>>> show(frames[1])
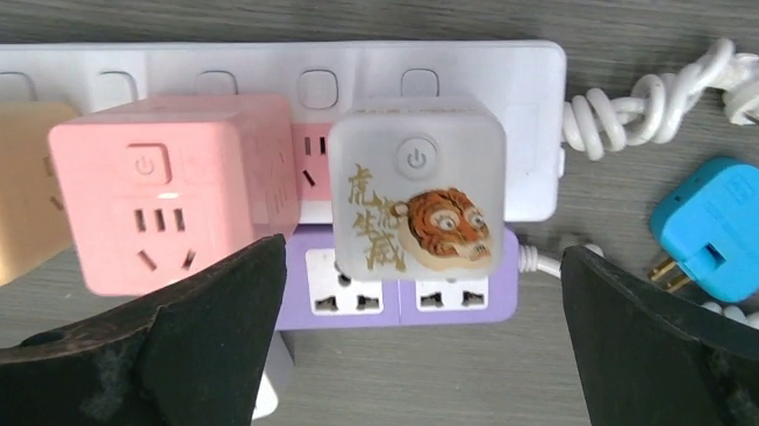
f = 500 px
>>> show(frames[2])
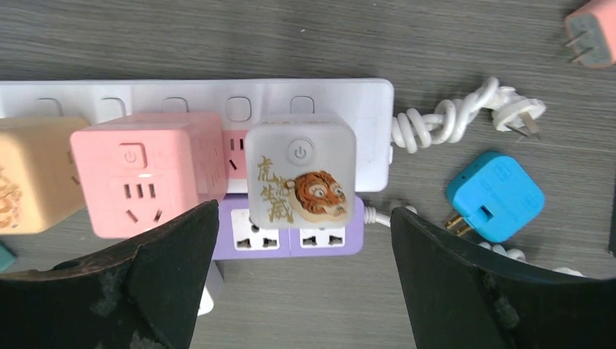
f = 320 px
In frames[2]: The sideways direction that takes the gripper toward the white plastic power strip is left.
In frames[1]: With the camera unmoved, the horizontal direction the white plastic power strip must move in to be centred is right.
